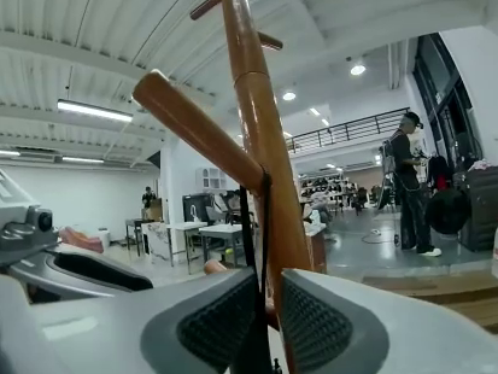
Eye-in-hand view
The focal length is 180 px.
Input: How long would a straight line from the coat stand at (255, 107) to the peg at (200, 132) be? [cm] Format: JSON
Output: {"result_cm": 5.9}
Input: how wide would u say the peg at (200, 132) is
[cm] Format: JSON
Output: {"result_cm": 1.8}
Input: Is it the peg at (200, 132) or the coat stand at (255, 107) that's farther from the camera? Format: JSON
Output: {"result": "coat stand"}
